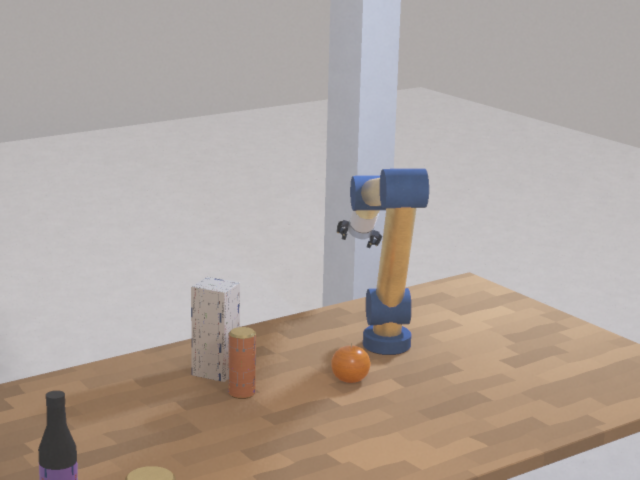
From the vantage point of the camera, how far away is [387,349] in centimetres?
291.1

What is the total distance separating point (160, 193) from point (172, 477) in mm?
4184

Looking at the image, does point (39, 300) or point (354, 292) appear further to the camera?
point (39, 300)

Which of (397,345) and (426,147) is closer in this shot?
(397,345)

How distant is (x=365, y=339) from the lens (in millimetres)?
2936

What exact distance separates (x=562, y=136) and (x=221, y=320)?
17.207ft

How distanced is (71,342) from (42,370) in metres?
0.25

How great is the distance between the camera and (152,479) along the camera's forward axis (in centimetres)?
229.7

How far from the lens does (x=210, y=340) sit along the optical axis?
2751 millimetres

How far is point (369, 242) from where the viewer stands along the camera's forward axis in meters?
3.30

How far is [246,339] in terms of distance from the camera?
265.0cm

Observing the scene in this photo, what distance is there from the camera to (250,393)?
8.828 feet

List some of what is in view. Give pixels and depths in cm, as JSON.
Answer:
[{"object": "can", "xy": [242, 362], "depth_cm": 266.3}, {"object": "box", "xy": [213, 326], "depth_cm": 273.9}]

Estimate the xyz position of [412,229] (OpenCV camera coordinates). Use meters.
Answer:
(0.188, -0.021, 2.788)

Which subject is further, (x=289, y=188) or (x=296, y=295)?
(x=289, y=188)

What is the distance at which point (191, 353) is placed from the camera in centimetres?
277.8

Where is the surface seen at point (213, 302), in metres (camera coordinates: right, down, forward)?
(-0.211, 0.124, 2.723)

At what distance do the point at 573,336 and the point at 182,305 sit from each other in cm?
225.6
